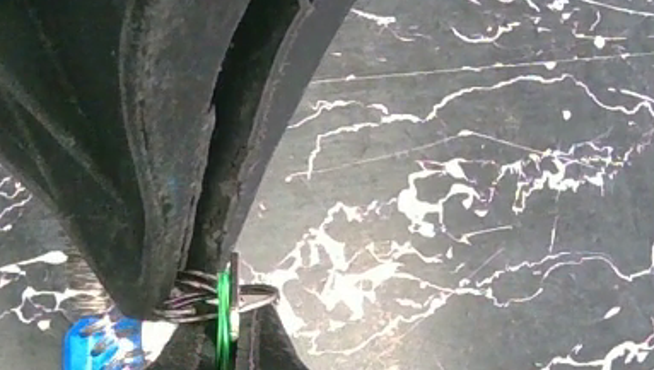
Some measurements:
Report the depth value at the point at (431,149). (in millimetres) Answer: About 357mm.
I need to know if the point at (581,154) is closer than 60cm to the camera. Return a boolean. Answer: True
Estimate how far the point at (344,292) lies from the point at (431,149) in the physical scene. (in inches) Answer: About 3.2in.
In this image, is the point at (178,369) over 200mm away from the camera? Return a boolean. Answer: False
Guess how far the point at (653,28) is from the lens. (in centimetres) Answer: About 42.2cm.
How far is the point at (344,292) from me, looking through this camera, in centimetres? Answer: About 32.6cm.
